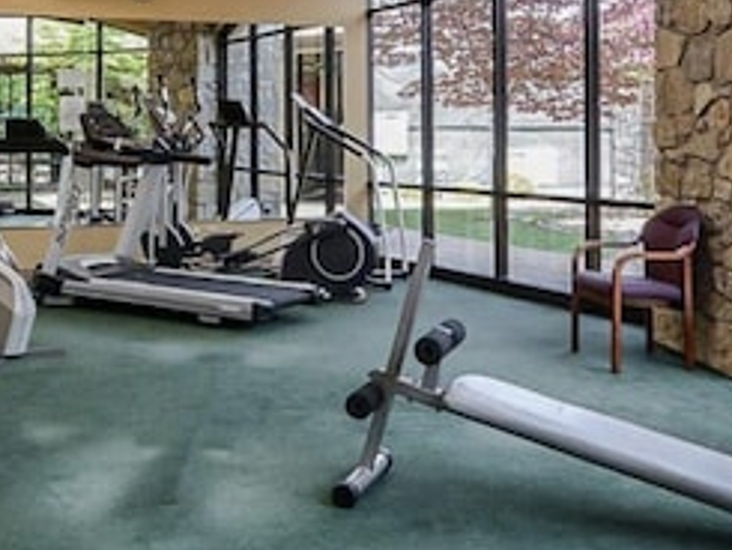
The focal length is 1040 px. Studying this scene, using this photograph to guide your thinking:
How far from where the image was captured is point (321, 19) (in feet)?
29.9

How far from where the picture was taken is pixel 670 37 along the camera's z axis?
585cm

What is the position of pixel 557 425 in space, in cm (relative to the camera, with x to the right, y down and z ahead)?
(59, 46, 352)

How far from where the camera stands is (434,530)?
134 inches

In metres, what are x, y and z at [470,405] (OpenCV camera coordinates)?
(0.32, 0.41, 3.59)

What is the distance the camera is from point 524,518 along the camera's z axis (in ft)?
11.6

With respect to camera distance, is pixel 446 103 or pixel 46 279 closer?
pixel 46 279

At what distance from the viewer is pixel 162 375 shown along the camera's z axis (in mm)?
5251

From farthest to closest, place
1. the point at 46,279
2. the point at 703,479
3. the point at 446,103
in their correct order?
1. the point at 446,103
2. the point at 46,279
3. the point at 703,479

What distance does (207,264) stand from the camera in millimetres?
7797

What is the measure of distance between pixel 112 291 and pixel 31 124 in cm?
127

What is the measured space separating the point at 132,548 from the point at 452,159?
573 cm

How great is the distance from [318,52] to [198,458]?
5.91 metres

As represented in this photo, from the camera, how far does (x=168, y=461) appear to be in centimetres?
392

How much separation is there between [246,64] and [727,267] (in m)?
5.03

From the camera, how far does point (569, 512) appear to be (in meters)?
3.62

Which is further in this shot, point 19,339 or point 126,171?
point 126,171

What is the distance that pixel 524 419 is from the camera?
3.54 metres

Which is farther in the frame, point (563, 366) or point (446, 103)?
point (446, 103)

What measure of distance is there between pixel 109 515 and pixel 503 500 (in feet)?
4.29

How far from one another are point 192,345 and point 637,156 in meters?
3.04

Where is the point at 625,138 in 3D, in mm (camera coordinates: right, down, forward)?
(1621, -888, 6889)

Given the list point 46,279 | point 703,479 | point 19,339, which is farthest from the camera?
point 46,279
